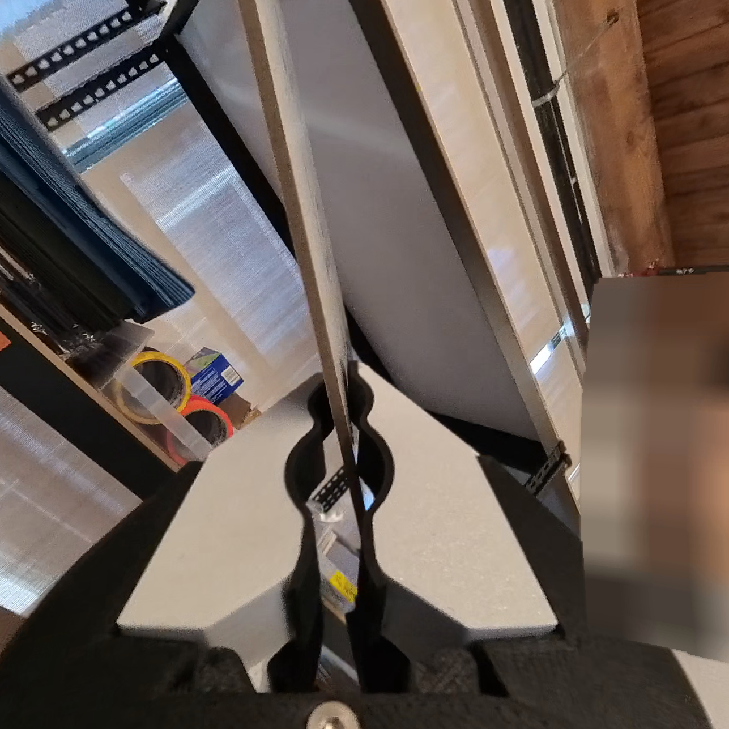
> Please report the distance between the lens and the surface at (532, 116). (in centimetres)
approximately 178.9 centimetres
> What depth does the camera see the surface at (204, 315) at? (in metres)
approximately 1.214 metres
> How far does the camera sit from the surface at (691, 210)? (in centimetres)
approximately 225.6 centimetres
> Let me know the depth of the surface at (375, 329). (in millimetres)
approximately 1413 millimetres
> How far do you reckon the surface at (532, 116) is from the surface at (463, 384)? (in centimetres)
approximately 111.4 centimetres
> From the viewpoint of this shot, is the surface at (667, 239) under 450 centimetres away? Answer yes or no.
yes
